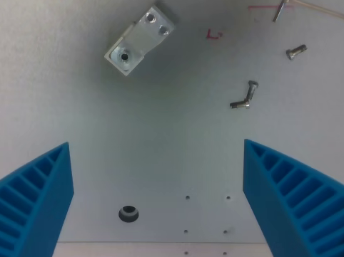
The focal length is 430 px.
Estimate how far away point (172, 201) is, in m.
0.317
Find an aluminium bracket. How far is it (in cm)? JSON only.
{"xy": [141, 38], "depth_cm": 25.3}
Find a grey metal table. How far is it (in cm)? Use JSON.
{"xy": [158, 152], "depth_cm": 30.0}
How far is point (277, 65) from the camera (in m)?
0.275
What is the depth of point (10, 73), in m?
0.272
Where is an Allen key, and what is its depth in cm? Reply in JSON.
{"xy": [312, 6], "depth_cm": 26.0}
